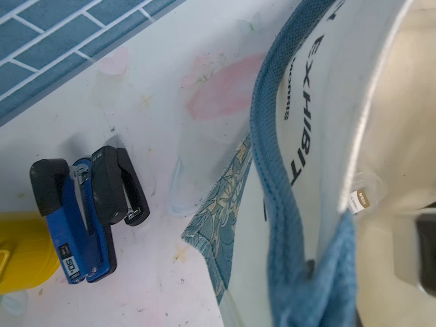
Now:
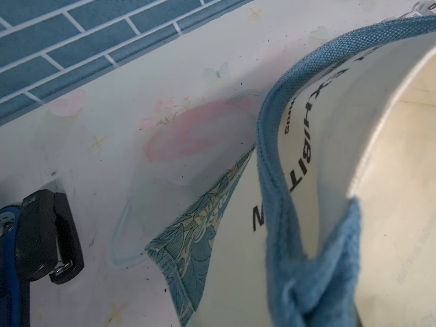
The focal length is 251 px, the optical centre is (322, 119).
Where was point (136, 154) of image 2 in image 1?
[181, 112]
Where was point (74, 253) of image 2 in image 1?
[140, 201]
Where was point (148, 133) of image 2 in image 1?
[190, 91]
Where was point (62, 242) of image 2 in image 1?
[129, 192]
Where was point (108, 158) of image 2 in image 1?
[157, 116]
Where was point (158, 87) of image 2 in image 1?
[194, 43]
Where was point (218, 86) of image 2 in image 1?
[252, 40]
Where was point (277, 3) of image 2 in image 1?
out of view
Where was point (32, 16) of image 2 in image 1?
out of view
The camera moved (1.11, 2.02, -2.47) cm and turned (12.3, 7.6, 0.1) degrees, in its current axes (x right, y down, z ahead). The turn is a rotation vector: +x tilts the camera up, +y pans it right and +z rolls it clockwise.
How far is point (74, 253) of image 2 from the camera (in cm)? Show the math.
In image 1: (140, 201)
Lens distortion: small, but non-square pixels can throw off triangulation
Depth ≈ 29.7 cm
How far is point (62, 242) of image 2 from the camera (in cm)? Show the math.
In image 1: (129, 192)
Lens distortion: small, but non-square pixels can throw off triangulation
Depth ≈ 29.5 cm
